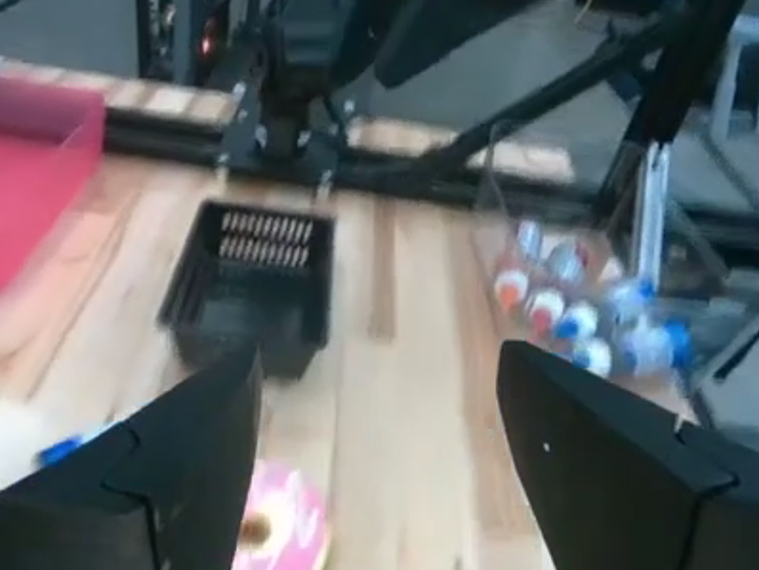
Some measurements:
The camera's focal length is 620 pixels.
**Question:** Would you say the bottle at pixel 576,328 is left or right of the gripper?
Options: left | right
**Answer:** right

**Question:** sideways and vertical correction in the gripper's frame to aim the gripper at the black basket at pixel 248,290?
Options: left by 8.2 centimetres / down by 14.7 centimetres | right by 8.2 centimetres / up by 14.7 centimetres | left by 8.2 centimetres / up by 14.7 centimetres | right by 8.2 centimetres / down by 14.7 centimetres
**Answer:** left by 8.2 centimetres / down by 14.7 centimetres

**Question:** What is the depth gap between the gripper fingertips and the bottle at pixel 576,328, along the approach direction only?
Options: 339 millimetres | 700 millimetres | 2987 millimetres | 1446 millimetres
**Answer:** 339 millimetres

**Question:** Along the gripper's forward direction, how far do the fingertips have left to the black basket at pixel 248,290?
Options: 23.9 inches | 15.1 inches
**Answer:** 15.1 inches

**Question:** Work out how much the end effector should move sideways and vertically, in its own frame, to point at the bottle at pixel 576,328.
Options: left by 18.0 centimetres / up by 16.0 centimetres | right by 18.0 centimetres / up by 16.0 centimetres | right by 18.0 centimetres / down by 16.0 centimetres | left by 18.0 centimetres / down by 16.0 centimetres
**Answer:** right by 18.0 centimetres / down by 16.0 centimetres

